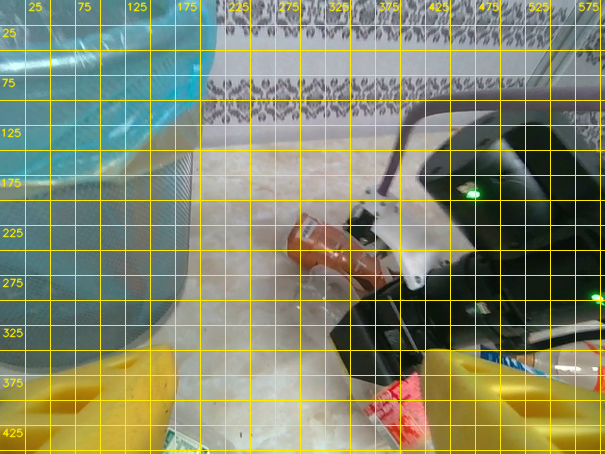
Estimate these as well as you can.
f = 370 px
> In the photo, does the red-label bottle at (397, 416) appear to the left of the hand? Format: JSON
{"value": false}
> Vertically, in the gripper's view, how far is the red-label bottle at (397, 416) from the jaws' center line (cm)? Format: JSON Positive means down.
{"down_cm": 18.7}
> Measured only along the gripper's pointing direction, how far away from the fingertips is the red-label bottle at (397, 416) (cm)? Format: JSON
{"value_cm": 12.8}
